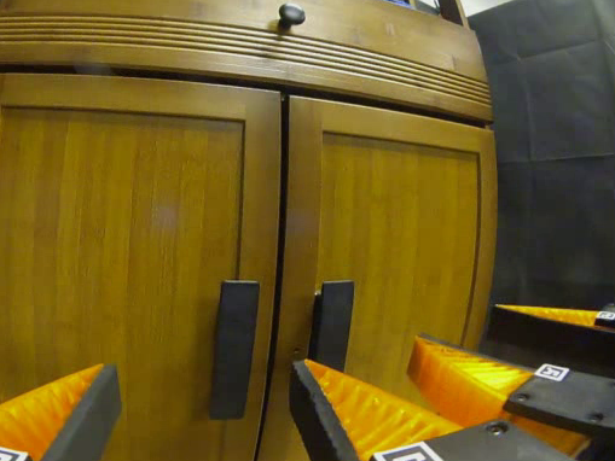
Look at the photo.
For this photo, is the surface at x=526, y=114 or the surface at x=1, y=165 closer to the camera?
surface at x=1, y=165
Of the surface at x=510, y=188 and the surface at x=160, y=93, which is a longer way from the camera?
surface at x=510, y=188
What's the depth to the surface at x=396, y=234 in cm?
39.3
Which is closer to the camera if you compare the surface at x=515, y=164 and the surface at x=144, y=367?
surface at x=144, y=367
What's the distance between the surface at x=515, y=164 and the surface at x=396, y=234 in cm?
99.0
